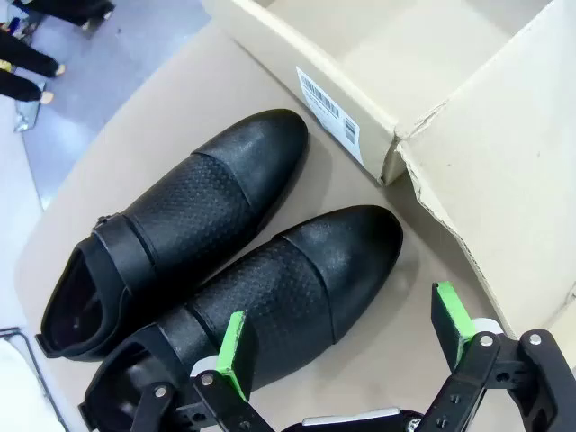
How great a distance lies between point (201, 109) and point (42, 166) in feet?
6.529

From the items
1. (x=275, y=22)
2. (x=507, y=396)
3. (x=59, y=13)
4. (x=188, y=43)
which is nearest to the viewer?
(x=275, y=22)

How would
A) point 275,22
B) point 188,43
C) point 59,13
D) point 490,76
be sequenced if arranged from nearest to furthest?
1. point 490,76
2. point 275,22
3. point 188,43
4. point 59,13

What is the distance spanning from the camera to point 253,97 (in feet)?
0.891

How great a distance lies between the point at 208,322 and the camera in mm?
182

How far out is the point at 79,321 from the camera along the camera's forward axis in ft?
0.628

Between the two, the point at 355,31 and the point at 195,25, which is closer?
the point at 355,31

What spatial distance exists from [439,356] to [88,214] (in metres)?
0.364

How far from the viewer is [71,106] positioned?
1.582m

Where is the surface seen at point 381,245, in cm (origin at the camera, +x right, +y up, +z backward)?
(6.0, -1.5, -20.8)

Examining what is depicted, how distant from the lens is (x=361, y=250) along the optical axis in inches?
8.11

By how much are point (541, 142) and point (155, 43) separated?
178.5 cm

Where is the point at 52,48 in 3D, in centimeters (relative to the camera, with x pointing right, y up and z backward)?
(-178.6, 131.0, -174.2)

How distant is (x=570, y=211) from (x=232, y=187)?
22.5 cm

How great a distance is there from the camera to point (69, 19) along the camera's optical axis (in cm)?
145.0

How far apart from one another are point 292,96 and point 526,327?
0.866 feet

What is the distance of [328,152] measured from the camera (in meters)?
0.252

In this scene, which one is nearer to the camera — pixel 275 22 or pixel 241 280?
pixel 275 22

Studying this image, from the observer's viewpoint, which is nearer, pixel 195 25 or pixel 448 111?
pixel 448 111

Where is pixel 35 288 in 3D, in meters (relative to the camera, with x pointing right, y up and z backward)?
(-0.331, -0.087, -0.328)

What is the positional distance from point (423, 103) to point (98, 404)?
33.8 centimetres

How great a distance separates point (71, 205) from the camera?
0.318 m

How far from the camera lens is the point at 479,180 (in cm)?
12.5
